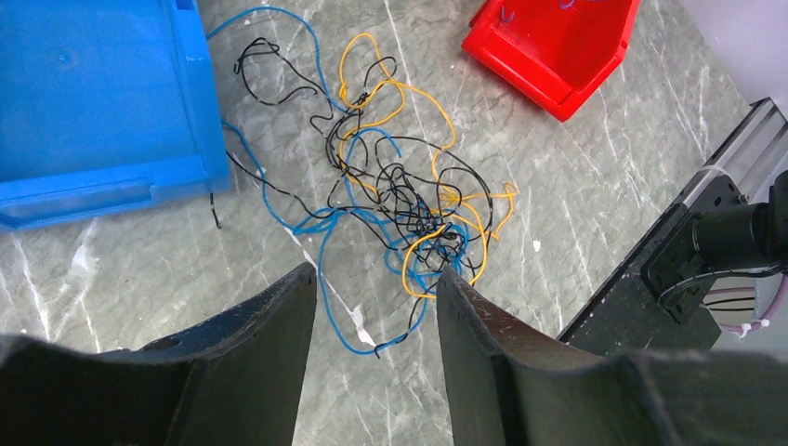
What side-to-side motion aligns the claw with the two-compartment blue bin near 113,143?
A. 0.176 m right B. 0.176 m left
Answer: B.
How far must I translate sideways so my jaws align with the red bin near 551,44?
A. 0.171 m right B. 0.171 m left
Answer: A.
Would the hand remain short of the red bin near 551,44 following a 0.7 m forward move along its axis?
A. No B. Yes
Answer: A.
